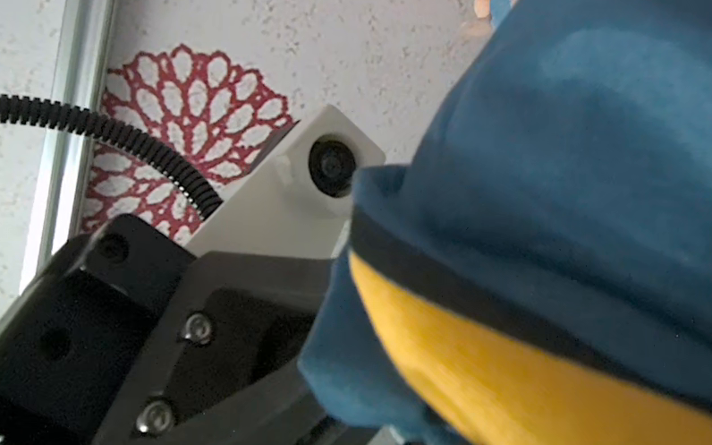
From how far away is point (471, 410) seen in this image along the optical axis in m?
0.084

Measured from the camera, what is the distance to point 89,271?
6.12 inches

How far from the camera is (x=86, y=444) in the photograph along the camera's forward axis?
5.88 inches

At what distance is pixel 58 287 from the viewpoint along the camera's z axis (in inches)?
6.13

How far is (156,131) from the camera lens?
57.3cm
